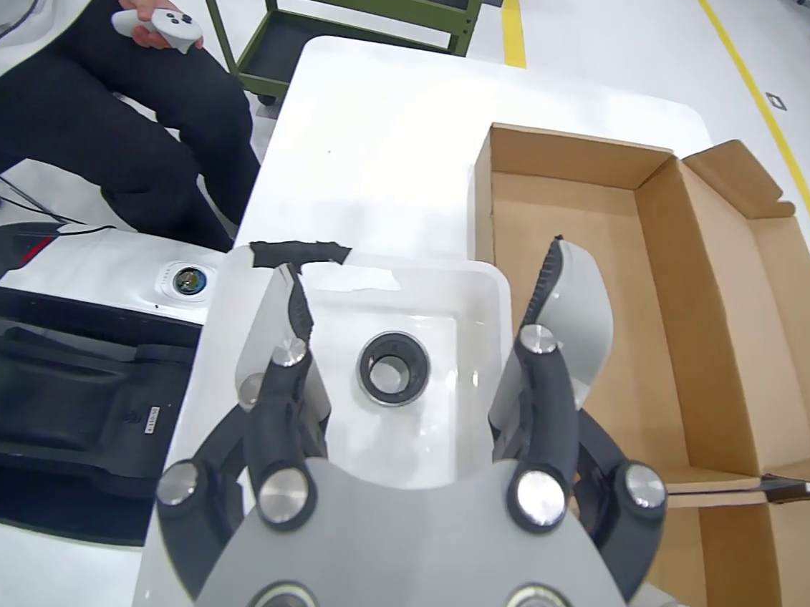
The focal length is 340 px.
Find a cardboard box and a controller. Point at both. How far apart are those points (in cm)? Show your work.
Cardboard box: at (723, 384), depth ≈ 28.0 cm
Controller: at (176, 26), depth ≈ 46.4 cm
Gap across the image ≈ 76.6 cm
Depth gap = 46.4 − 28.0 = 18.4 cm
Straight-line distance = √(gap across the image² + depth gap²) = √(76.6² + 18.4²) = 78.8 cm
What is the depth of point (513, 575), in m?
0.049
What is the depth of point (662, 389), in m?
0.321
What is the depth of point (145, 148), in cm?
50.1
